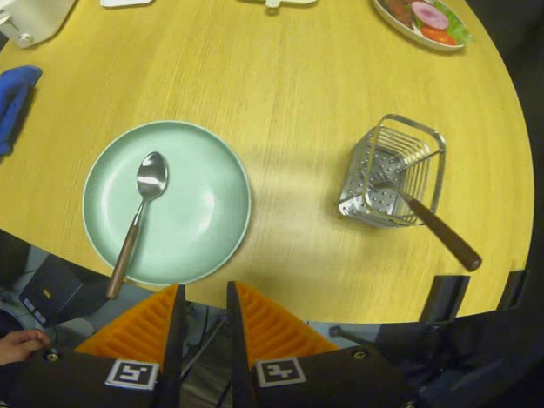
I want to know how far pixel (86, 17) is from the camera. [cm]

35.7 cm

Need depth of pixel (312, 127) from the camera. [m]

0.343 m

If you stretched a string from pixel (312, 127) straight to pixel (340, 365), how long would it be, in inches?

12.4 in

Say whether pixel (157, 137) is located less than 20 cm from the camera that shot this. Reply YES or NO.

NO

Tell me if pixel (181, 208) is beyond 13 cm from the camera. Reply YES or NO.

YES

